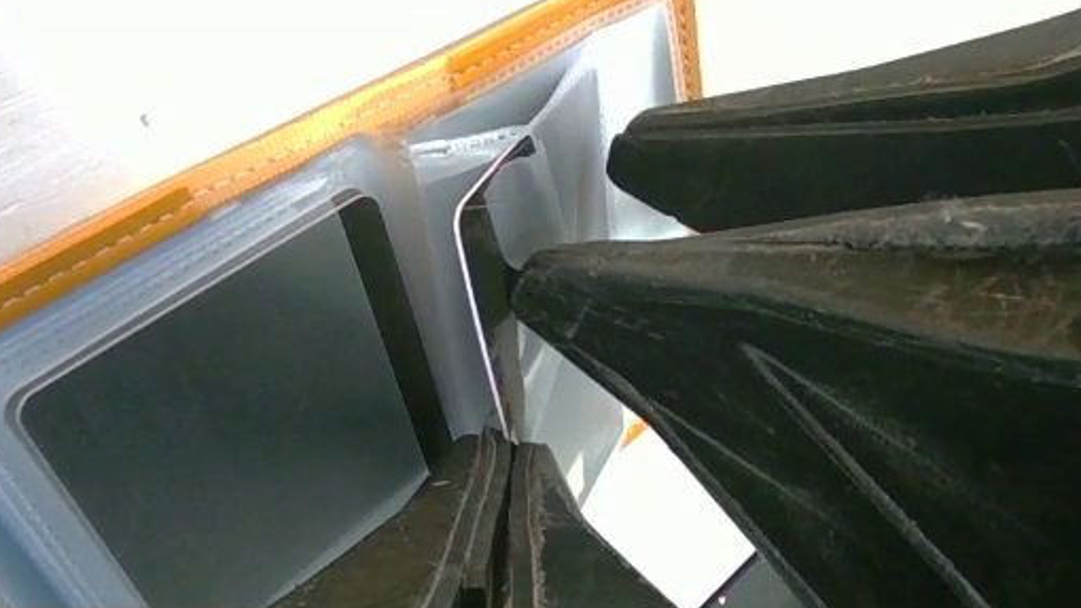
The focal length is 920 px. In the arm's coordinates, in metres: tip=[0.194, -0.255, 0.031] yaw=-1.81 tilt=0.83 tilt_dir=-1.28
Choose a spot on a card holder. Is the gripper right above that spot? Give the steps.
Card holder: at (121, 437)
Where the gripper would land: (466, 425)
Offset right in the picture ≈ -0.054 m
Offset up in the picture ≈ 0.022 m
Picture right, in the arm's axes = (cos(yaw), sin(yaw)) = (cos(-1.81), sin(-1.81)) = (-0.237, -0.972)
Picture up, in the arm's axes = (-sin(yaw), cos(yaw)) = (0.972, -0.237)
Move = offset right · picture right + offset up · picture up = -0.054 · (-0.237, -0.972) + 0.022 · (0.972, -0.237) = (0.034, 0.047) m
Target = tip + move = (0.194, -0.255) + (0.034, 0.047) = (0.228, -0.208) m
Length of the move = √(0.034² + 0.047²) = 0.058 m
Lined up (within 0.02 m)? 0.058 ≥ 0.02, so no
